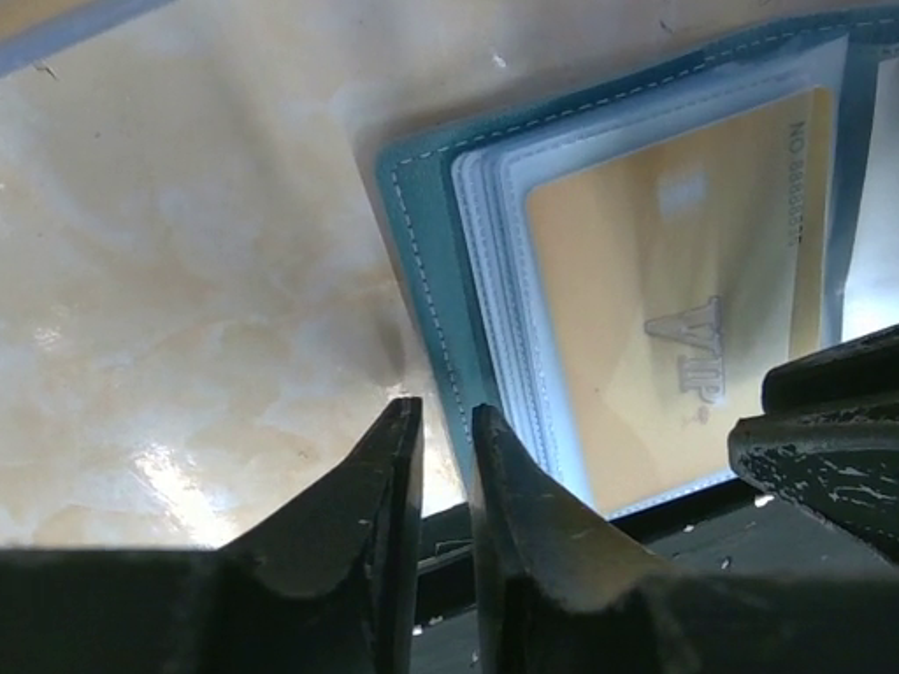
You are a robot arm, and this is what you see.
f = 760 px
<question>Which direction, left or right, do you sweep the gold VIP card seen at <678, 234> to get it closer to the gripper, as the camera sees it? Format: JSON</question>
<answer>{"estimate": "left"}</answer>
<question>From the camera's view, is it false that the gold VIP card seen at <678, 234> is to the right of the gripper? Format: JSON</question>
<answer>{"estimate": "no"}</answer>
